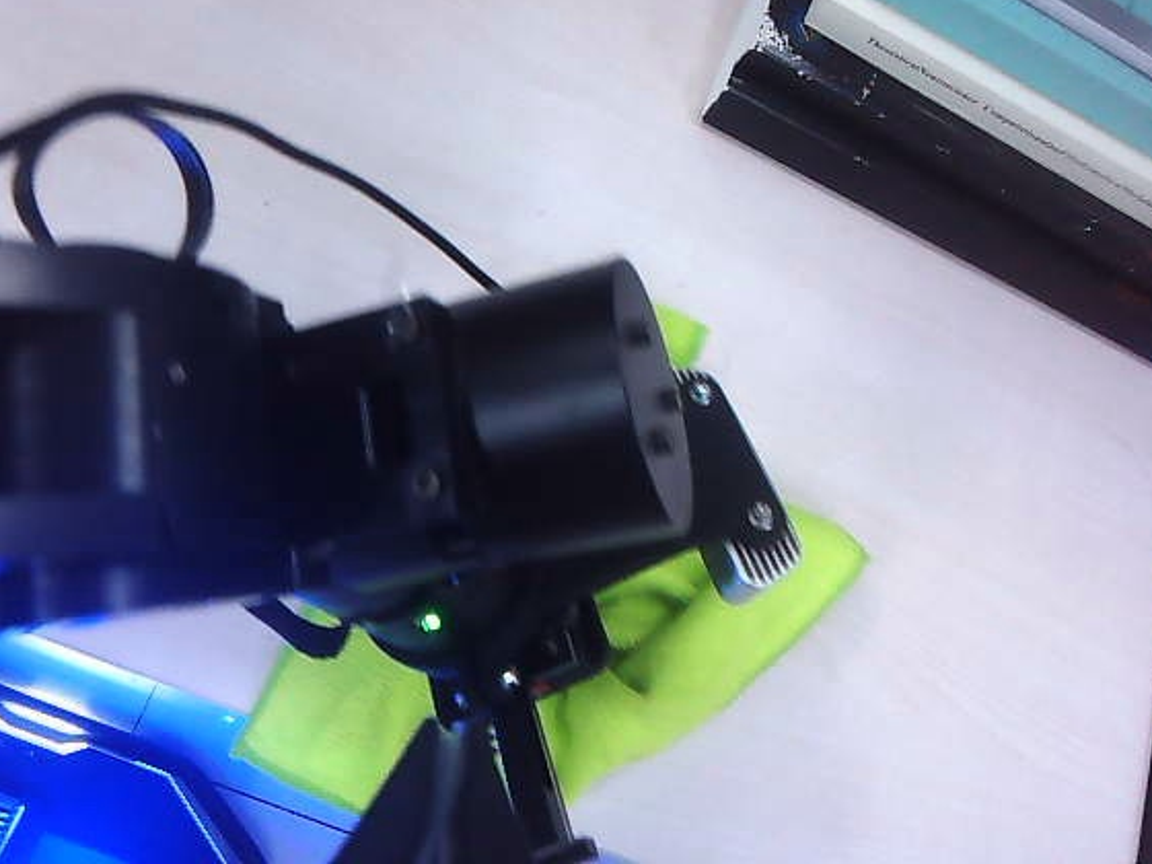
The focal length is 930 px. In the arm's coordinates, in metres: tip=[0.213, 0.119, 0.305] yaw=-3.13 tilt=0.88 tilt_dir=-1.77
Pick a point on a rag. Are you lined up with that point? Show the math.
Rag: pixel (721, 644)
Going straight down, the gripper lands at: (335, 677)
Offset right in the image ~ 0.138 m
Offset up in the image ~ 0.015 m
Image right, in the arm's axes = (cos(yaw), sin(yaw)) = (cos(-3.13), sin(-3.13)) = (-1.000, -0.012)
Image up, in the arm's axes = (-sin(yaw), cos(yaw)) = (0.012, -1.000)
Move = offset right * image right + offset up * image up = 0.138 * (-1.000, -0.012) + 0.015 * (0.012, -1.000) = (-0.138, -0.017) m
Target = tip + move = (0.213, 0.119) + (-0.138, -0.017) = (0.075, 0.102) m
Length of the move = sqrt((-0.138)**2 + (-0.017)**2) = 0.139 m
Lined up (within 0.02 m)? 0.139 >= 0.02, so no
